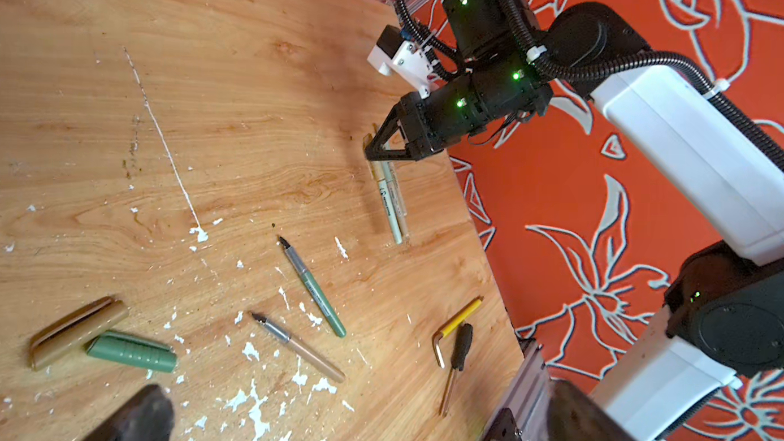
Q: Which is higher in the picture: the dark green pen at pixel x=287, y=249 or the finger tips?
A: The dark green pen at pixel x=287, y=249.
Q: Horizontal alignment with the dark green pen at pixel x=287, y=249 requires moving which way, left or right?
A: Left.
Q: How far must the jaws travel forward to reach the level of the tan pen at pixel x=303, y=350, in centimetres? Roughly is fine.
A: 20 centimetres.
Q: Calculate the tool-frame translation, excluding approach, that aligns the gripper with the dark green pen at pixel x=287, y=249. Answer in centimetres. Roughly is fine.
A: Left by 6 centimetres, down by 15 centimetres.
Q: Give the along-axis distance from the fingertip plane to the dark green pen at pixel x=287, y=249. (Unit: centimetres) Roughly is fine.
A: 27 centimetres.
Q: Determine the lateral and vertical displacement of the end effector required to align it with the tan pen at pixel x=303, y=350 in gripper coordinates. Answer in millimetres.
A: Left by 44 millimetres, down by 213 millimetres.
